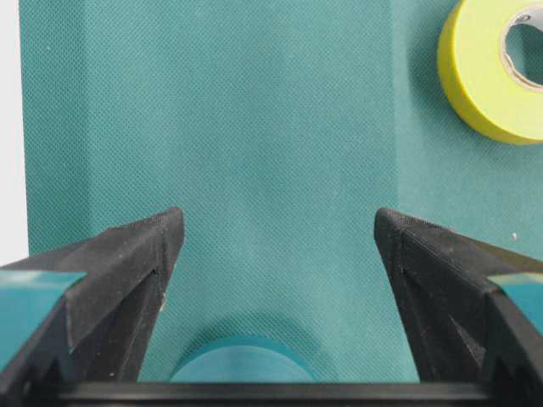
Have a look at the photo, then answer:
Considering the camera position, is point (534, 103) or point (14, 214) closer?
point (14, 214)

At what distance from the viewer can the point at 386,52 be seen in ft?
0.757

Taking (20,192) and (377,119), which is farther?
(377,119)

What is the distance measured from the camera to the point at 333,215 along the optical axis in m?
0.228

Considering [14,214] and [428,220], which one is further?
[428,220]

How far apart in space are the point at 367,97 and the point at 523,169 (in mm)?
74

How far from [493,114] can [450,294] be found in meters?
0.133

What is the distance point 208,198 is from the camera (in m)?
0.227

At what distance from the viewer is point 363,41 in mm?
231

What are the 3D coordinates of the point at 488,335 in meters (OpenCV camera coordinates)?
(0.037, 0.022, 0.089)

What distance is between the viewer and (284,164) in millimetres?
228

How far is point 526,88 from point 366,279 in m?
0.100

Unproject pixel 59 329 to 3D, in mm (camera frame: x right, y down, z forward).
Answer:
(-36, 23, 95)

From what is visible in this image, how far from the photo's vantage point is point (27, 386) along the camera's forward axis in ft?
0.285

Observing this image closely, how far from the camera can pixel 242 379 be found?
8.83 inches

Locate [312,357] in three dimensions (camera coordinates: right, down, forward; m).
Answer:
(0.021, 0.066, 0.226)

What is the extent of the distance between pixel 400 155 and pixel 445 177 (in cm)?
2.1

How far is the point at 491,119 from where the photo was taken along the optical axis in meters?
0.214

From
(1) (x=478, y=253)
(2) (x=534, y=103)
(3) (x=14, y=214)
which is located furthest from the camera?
(2) (x=534, y=103)

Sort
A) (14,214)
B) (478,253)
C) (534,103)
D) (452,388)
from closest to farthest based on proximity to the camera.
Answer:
(452,388), (478,253), (14,214), (534,103)

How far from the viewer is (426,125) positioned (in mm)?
230

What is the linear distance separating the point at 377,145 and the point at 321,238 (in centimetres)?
4.7

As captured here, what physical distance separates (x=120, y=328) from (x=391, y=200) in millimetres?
135
